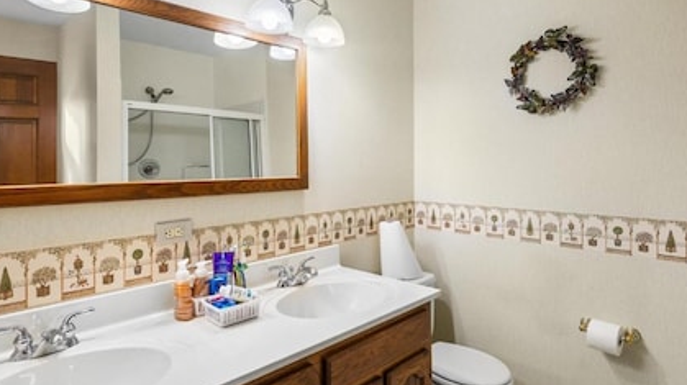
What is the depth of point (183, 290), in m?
1.341
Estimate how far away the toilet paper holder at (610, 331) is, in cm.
170.5
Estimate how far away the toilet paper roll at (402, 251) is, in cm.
208.0
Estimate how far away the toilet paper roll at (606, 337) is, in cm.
170.6
